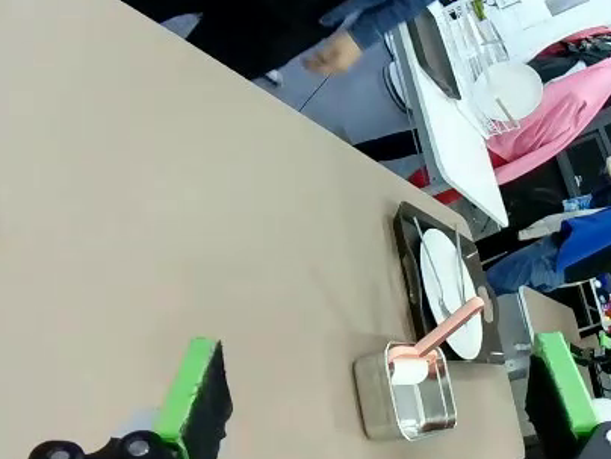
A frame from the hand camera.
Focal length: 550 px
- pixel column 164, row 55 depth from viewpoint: 57.3 cm
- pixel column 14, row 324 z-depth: 34.7 cm
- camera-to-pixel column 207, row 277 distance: 52.5 cm
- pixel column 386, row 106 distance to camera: 350.1 cm
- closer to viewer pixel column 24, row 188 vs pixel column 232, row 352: pixel column 24, row 188
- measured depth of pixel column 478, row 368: 102.8 cm
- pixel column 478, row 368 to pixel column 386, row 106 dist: 270.5 cm
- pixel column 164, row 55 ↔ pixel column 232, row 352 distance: 32.3 cm
